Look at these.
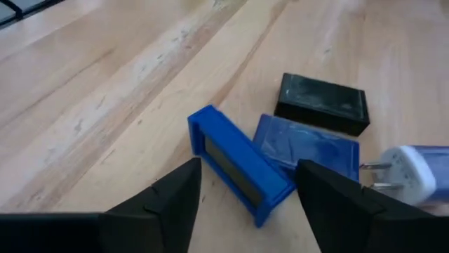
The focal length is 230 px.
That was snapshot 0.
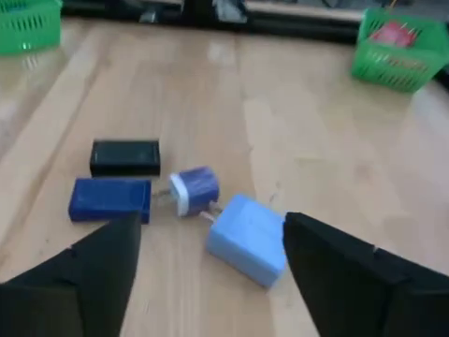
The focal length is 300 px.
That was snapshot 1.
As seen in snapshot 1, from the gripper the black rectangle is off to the left.
